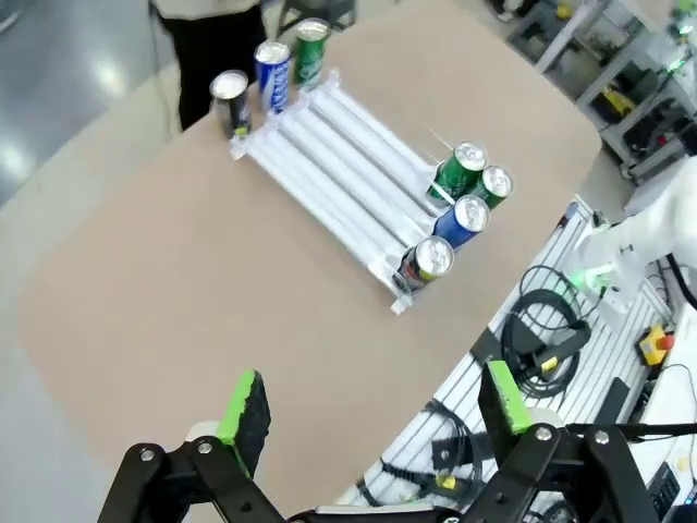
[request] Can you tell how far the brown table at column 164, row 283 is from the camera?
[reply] 21.6 in
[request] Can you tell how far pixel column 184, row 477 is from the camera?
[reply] 3.6 in
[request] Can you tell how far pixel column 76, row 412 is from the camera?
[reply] 18.5 in
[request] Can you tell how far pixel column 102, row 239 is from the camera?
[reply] 21.6 in
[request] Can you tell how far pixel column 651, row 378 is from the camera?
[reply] 30.5 in
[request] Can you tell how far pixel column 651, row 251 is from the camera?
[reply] 25.3 in
